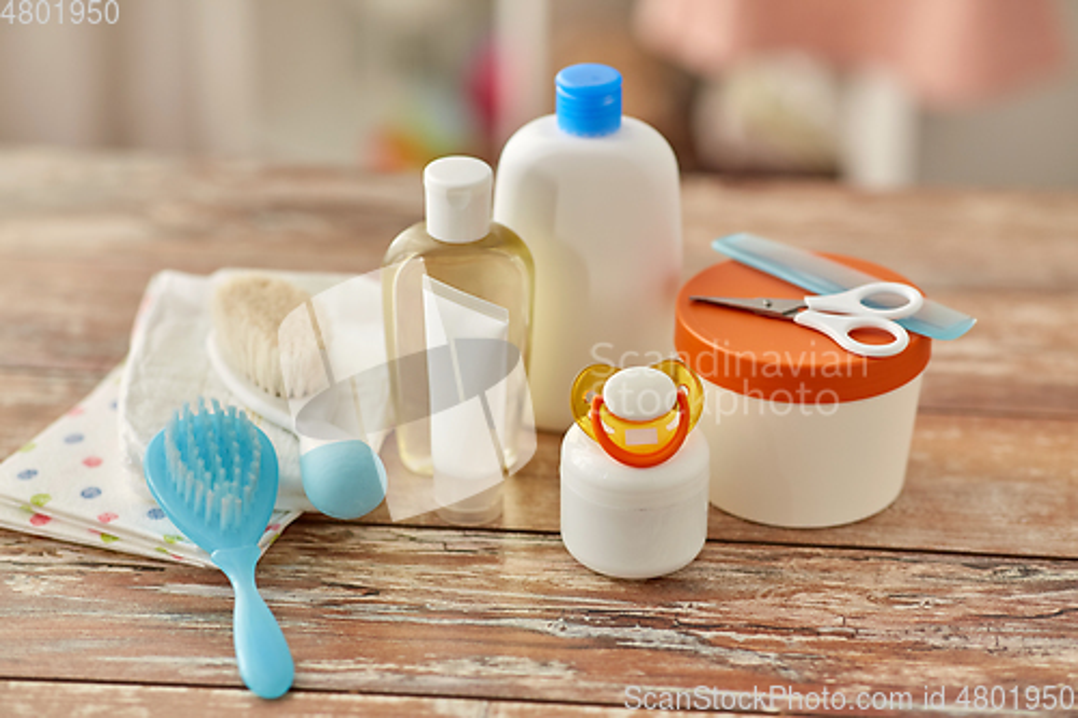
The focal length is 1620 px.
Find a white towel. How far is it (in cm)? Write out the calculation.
Location: (192, 374)
Opposite edges: (149, 283), (281, 509)
Apparent size = √((281 - 149)² + (509 - 283)²) = 262 px
True size ≈ 12.1 cm
Depth = focal length · true size / apparent size = 1620 · 12.1 / 262 = 74.8 cm
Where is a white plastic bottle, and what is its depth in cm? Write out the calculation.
Location: (593, 233)
Opposite edges: (568, 423), (589, 65)
Apparent size = √((589 - 568)² + (423 - 65)²) = 359 px
True size ≈ 15.6 cm
Depth = focal length · true size / apparent size = 1620 · 15.6 / 359 = 70.4 cm
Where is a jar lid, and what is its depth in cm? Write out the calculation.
Location: (783, 343)
Opposite edges: (678, 318), (919, 374)
Apparent size = √((919 - 678)² + (374 - 318)²) = 247 px
True size ≈ 10.0 cm
Depth = focal length · true size / apparent size = 1620 · 10.0 / 247 = 65.6 cm
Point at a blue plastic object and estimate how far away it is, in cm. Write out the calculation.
Location: (227, 522)
Opposite edges: (199, 399), (277, 697)
Apparent size = √((277 - 199)² + (697 - 399)²) = 308 px
True size ≈ 12.1 cm
Depth = focal length · true size / apparent size = 1620 · 12.1 / 308 = 63.6 cm
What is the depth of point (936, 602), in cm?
63.5
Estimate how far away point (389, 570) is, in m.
0.653
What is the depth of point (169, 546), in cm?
65.2
